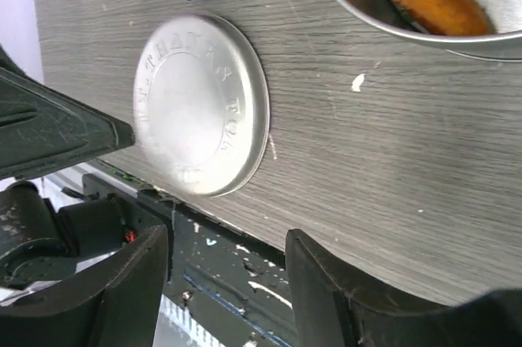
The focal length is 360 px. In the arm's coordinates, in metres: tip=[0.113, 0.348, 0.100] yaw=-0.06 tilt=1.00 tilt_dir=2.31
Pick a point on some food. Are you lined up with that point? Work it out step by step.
Food: at (436, 1)
Going straight down, the gripper lands at: (342, 198)
Gap right in the picture ≈ 0.051 m
Gap up in the picture ≈ 0.089 m
Picture right, in the arm's axes = (cos(yaw), sin(yaw)) = (cos(-0.06), sin(-0.06)) = (0.998, -0.060)
Picture up, in the arm's axes = (-sin(yaw), cos(yaw)) = (0.060, 0.998)
Move = gap right * picture right + gap up * picture up = 0.051 * (0.998, -0.060) + 0.089 * (0.060, 0.998) = (0.056, 0.086) m
Target = tip + move = (0.113, 0.348) + (0.056, 0.086) = (0.169, 0.434) m
Length of the move = sqrt(0.056^2 + 0.086^2) = 0.103 m
Lined up (within 0.02 m)? 0.103 >= 0.02, so no
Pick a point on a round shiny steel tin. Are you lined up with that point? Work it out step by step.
Round shiny steel tin: at (202, 113)
Going straight down, the gripper lands at: (342, 198)
Gap right in the picture ≈ -0.096 m
Gap up in the picture ≈ 0.046 m
Picture right, in the arm's axes = (cos(yaw), sin(yaw)) = (cos(-0.06), sin(-0.06)) = (0.998, -0.060)
Picture up, in the arm's axes = (-sin(yaw), cos(yaw)) = (0.060, 0.998)
Move = gap right * picture right + gap up * picture up = -0.096 * (0.998, -0.060) + 0.046 * (0.060, 0.998) = (-0.093, 0.052) m
Target = tip + move = (0.113, 0.348) + (-0.093, 0.052) = (0.020, 0.400) m
Length of the move = sqrt((-0.093)^2 + 0.052^2) = 0.107 m
Lined up (within 0.02 m)? 0.107 >= 0.02, so no
